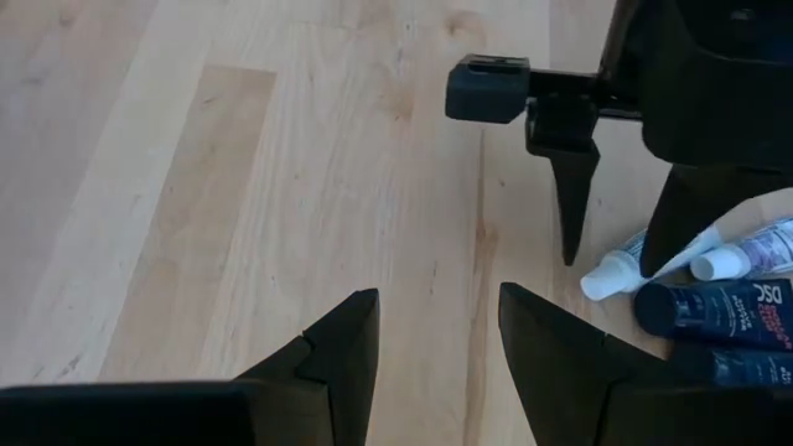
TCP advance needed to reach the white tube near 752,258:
107 millimeters
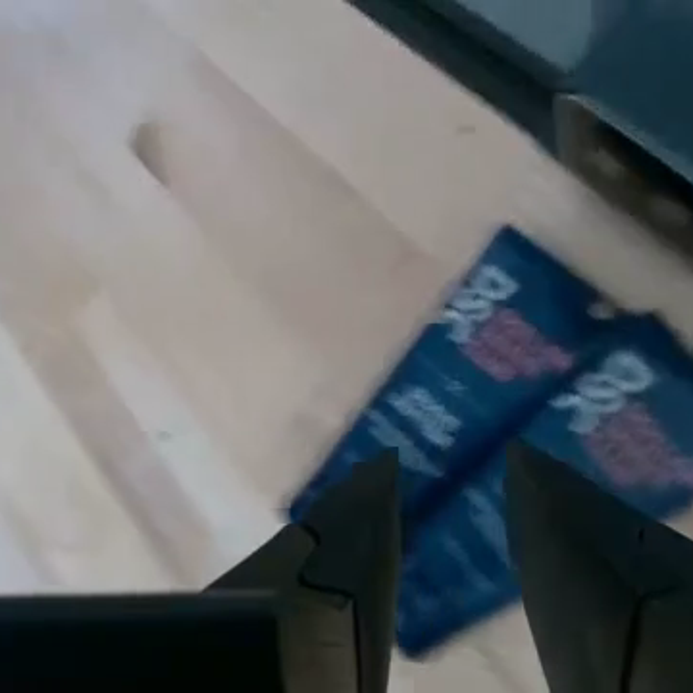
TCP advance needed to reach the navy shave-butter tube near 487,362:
56 millimeters
